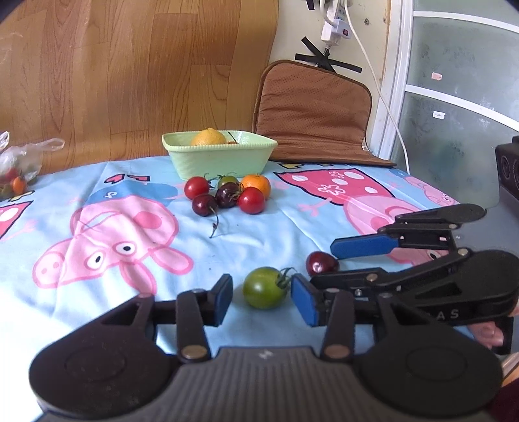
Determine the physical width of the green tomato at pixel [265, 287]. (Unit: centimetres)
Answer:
2.8 centimetres
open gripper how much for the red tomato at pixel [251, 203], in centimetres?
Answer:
2.9 centimetres
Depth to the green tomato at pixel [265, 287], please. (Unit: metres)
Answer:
0.144 metres
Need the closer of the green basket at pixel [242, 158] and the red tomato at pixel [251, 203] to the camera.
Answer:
the red tomato
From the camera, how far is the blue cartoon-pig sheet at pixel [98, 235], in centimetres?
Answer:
19.4 centimetres
